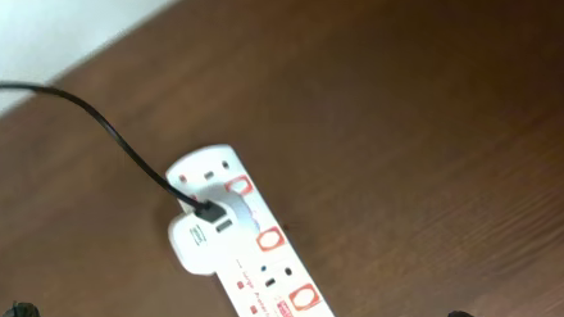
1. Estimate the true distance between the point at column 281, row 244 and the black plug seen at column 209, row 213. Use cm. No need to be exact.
7 centimeters
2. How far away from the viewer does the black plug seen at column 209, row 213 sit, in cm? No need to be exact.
33 centimeters
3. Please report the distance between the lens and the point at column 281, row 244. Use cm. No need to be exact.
35 centimeters
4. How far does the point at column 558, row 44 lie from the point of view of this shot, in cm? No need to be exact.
40 centimeters
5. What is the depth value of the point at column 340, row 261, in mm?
359 millimeters
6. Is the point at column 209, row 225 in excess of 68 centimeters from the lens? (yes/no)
No
